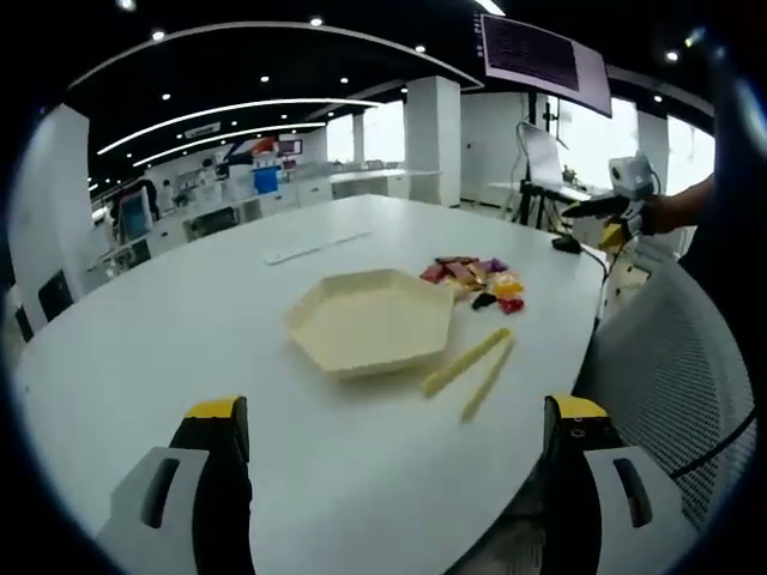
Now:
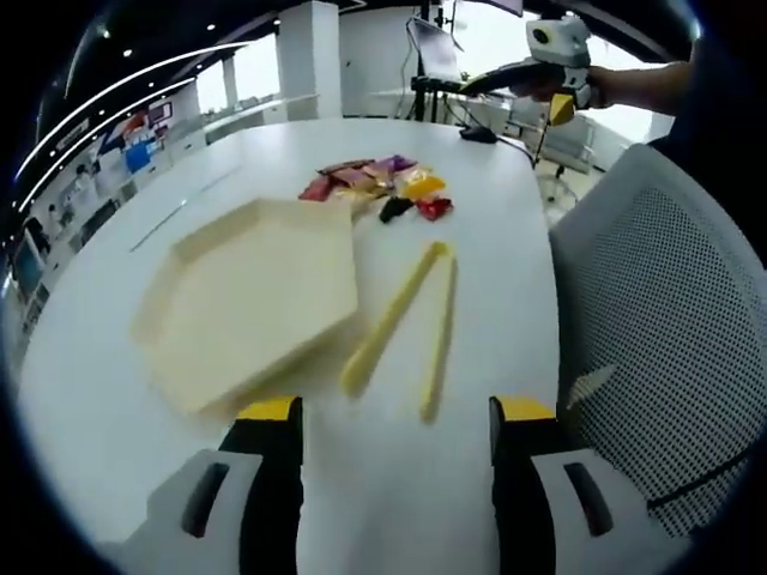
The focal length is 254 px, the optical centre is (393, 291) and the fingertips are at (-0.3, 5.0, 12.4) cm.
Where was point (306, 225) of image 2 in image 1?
[421, 297]
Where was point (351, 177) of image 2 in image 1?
[458, 271]
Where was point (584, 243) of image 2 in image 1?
[613, 346]
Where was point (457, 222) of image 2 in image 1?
[524, 318]
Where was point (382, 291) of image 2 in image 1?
[460, 348]
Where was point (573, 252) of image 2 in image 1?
[605, 353]
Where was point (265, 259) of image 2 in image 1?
[390, 311]
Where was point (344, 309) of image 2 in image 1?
[437, 348]
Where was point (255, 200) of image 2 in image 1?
[389, 269]
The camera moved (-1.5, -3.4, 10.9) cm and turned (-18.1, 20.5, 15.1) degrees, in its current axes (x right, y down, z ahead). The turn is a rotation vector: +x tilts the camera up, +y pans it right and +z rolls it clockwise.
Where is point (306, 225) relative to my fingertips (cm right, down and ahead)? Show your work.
Match in image 1: (421, 297)
Lens distortion: too large to triangulate
Depth ≈ 22.6 cm
Right of the camera ≈ -8.3 cm
Down from the camera ≈ -6.2 cm
Offset = (right, down, depth) - fingertips = (-8.3, -6.2, 22.6) - (-0.3, 5.0, 12.4) = (-8.0, -11.2, 10.2) cm
Is that point where the fingertips would close? no
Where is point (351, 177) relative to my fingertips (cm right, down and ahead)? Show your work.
Match in image 1: (458, 271)
Lens distortion: small
Corrected for the turn = (458, 271) rotated by (18.1, -20.5, -15.1) degrees = (348, 181)
Shift in y = 181 - 177 = 4 px, too small to triangulate
Depth ≈ 28.9 cm
Right of the camera ≈ -5.2 cm
Down from the camera ≈ -14.0 cm
Offset = (right, down, depth) - fingertips = (-5.2, -14.0, 28.9) - (-0.3, 5.0, 12.4) = (-4.9, -19.0, 16.5) cm
Is that point where the fingertips would close? no
